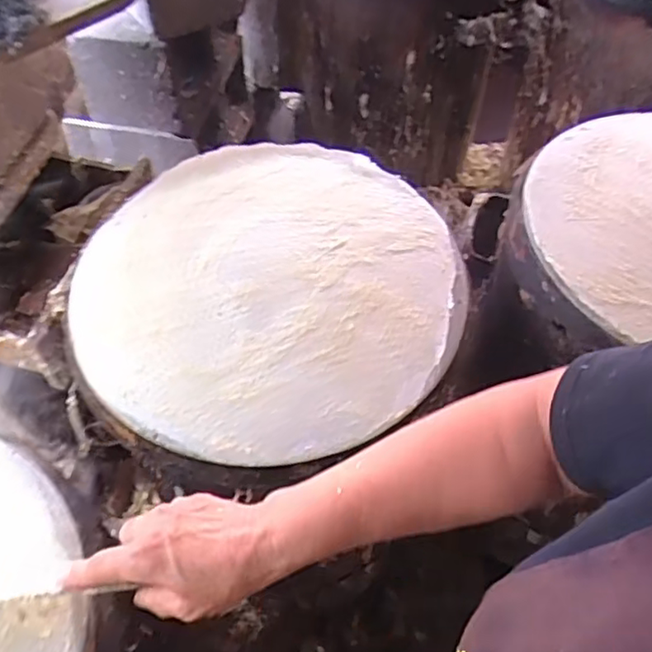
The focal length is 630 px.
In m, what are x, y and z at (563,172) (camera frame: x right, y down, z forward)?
(0.259, -0.168, 0.691)

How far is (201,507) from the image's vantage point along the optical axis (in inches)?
16.35

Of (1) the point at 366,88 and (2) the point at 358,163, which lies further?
(1) the point at 366,88

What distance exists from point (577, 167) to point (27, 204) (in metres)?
0.750

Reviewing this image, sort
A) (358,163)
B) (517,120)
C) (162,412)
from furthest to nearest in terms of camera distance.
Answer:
1. (517,120)
2. (358,163)
3. (162,412)

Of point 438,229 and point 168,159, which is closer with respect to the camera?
point 438,229

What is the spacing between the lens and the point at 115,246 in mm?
639

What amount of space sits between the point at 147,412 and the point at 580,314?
1.350ft

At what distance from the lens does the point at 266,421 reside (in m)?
0.537

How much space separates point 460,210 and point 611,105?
1.140ft

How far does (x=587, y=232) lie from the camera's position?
0.642 metres

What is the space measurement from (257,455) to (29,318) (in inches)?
19.15

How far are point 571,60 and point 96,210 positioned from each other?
821mm

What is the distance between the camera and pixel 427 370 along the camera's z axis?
0.563 meters

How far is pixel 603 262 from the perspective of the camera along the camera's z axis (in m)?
0.619

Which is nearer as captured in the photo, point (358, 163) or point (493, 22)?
point (358, 163)

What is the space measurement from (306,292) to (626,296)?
0.990ft

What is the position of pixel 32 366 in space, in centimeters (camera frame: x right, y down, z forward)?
(-38.1, 5.3, 82.2)

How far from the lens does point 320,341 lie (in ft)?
1.878

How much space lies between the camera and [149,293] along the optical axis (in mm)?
597

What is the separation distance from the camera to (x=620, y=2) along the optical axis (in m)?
0.969

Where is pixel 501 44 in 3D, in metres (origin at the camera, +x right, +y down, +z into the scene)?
(0.316, -0.506, 1.140)

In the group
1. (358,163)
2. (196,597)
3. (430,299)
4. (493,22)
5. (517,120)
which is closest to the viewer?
(196,597)
